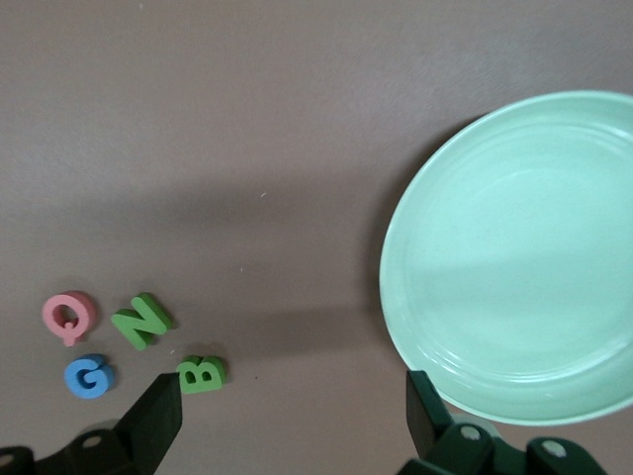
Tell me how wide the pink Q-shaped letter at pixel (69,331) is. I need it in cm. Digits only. 3.6
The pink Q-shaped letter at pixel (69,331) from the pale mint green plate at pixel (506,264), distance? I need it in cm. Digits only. 29.7
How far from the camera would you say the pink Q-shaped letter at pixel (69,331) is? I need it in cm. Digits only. 26.4
